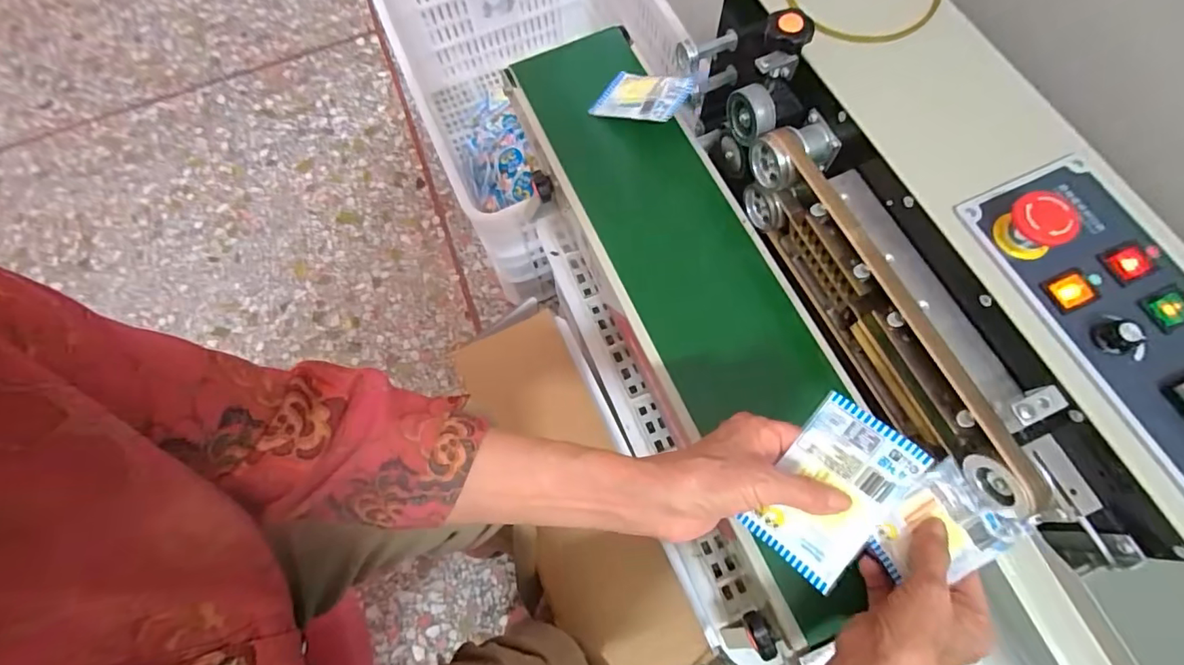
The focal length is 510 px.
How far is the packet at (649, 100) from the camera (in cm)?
53.0
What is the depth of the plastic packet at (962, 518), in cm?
36.3
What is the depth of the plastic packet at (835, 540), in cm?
31.7
